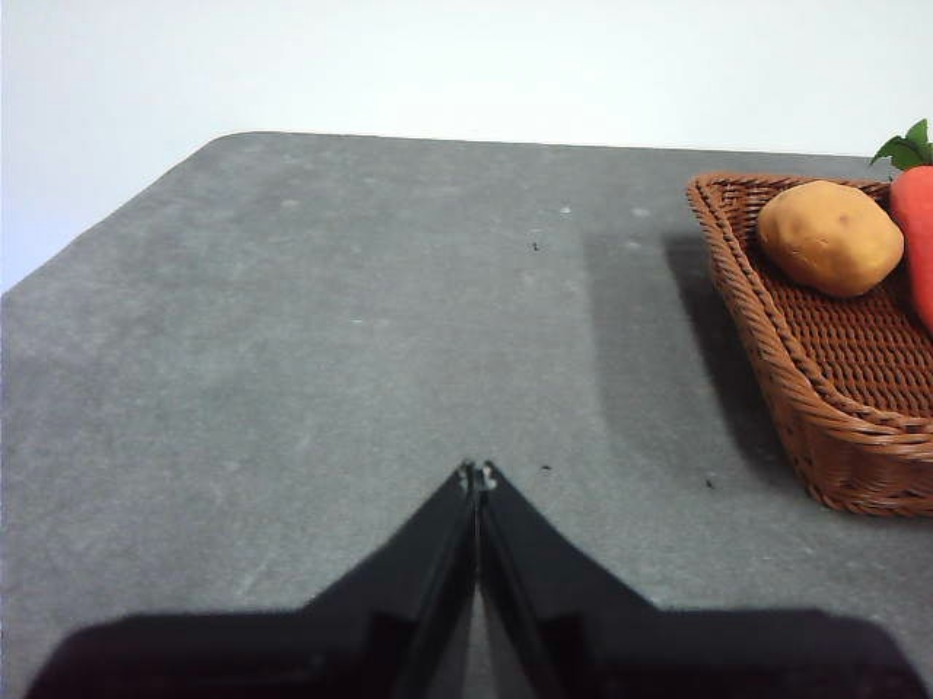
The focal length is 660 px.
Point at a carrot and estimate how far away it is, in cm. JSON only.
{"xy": [908, 152], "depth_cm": 45.5}
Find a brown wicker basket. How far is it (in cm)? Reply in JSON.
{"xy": [843, 367], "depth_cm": 35.8}
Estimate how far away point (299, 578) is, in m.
0.251
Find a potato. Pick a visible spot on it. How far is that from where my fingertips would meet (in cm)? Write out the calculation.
Where the fingertips would meet: pixel (477, 483), depth ≈ 13.3 cm
Potato: pixel (834, 241), depth ≈ 39.2 cm
Ahead = object depth - fingertip depth = 39.2 - 13.3 = 25.9 cm
Right of the fingertips ≈ 21.0 cm
Down from the fingertips ≈ -9.1 cm
Total distance = sqrt(ahead^2 + right^2 + down^2) = sqrt(25.9^2 + 21.0^2 + (-9.1)^2) = 34.6 cm
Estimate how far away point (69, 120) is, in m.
0.722
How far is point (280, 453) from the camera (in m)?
0.307
